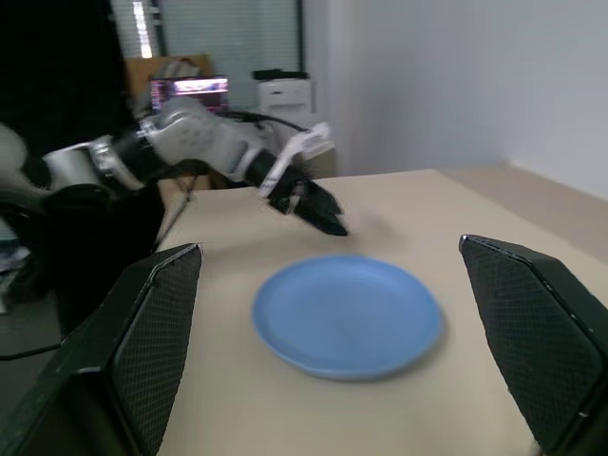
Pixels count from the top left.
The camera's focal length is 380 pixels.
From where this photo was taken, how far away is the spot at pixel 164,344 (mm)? 73 mm
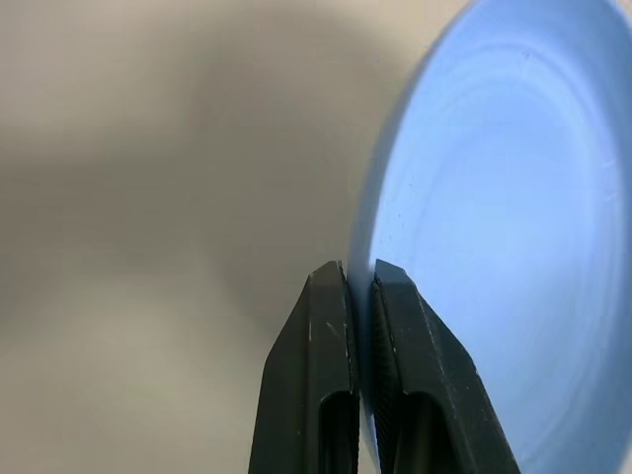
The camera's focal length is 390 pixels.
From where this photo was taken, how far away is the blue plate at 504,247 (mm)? 146 mm
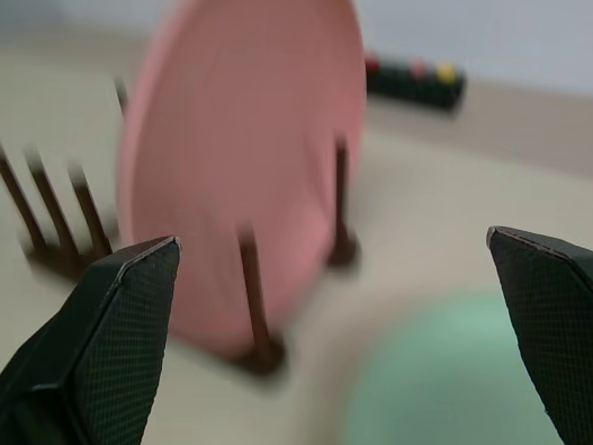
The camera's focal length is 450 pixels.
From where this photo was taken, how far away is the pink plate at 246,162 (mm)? 223 mm
